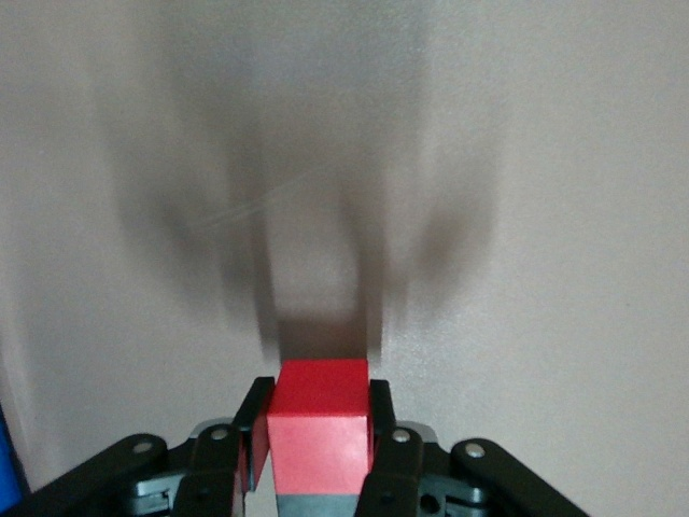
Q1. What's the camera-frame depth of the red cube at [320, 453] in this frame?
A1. Around 13.4 cm.

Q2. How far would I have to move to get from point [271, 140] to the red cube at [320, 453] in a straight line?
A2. Around 10.6 cm.

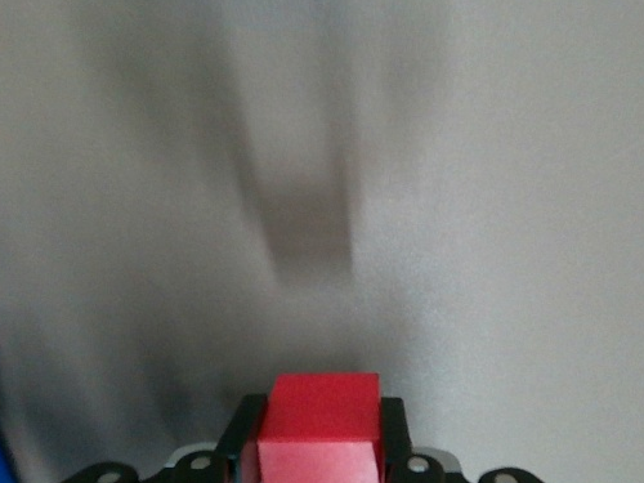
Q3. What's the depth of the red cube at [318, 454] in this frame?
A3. Around 13.4 cm.

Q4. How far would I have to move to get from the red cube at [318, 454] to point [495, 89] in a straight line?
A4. Around 15.0 cm.

